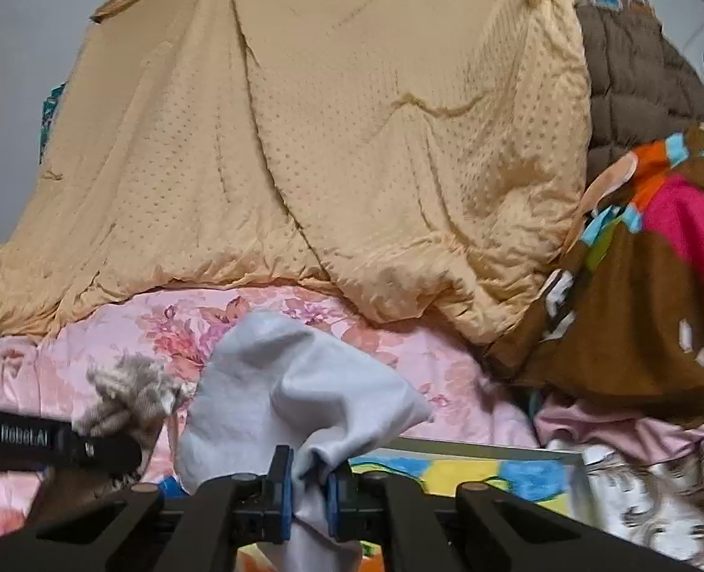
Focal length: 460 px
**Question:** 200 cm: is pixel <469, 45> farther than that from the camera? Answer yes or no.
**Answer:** no

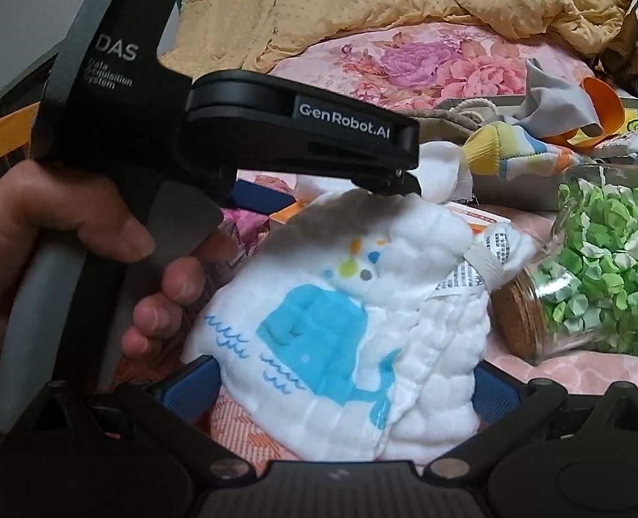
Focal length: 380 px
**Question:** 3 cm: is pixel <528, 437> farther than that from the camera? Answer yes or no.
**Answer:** yes

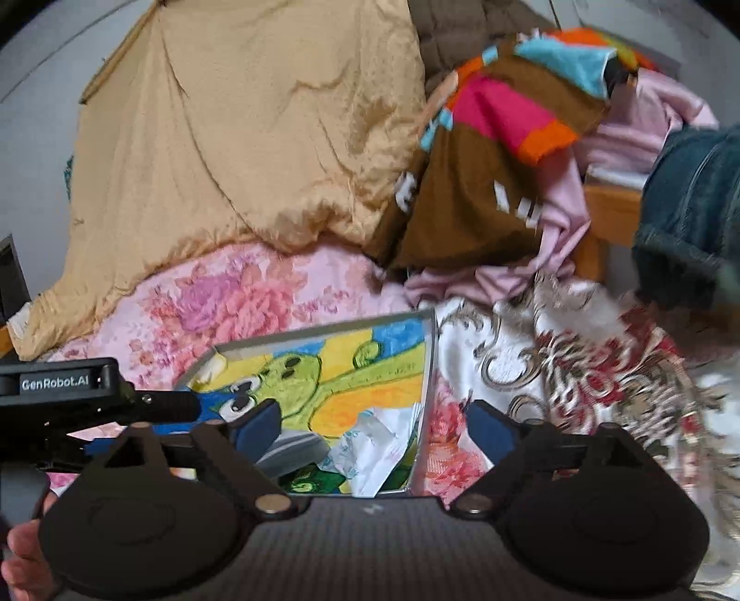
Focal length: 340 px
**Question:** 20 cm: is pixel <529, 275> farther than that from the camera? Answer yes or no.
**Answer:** yes

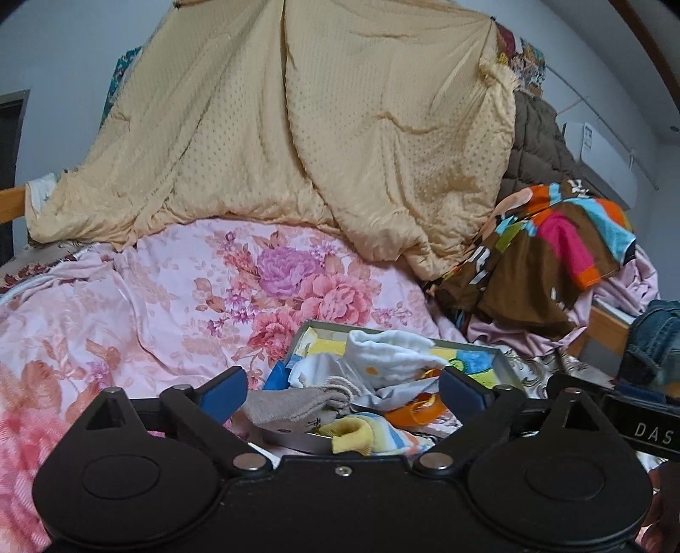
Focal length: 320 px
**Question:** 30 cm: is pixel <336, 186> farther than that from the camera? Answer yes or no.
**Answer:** yes

